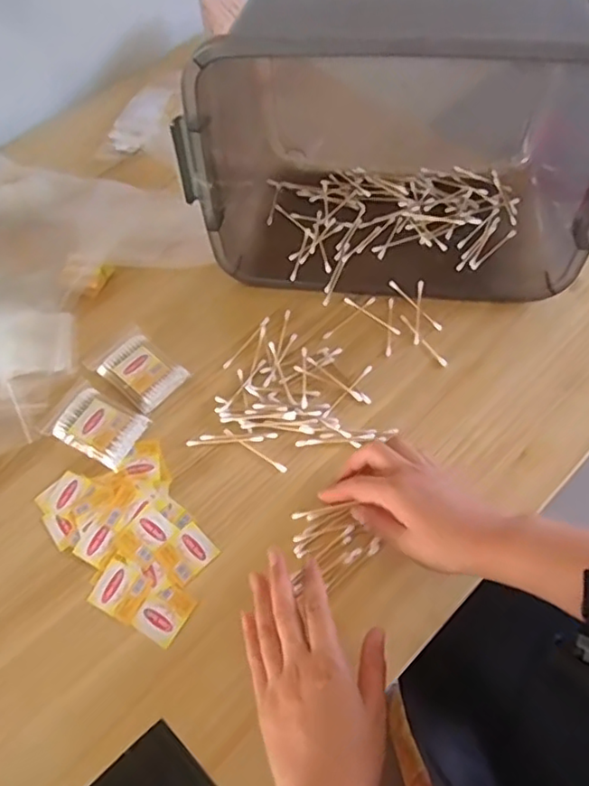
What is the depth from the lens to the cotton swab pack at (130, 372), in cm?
60.7
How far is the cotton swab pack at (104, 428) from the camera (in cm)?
57.8
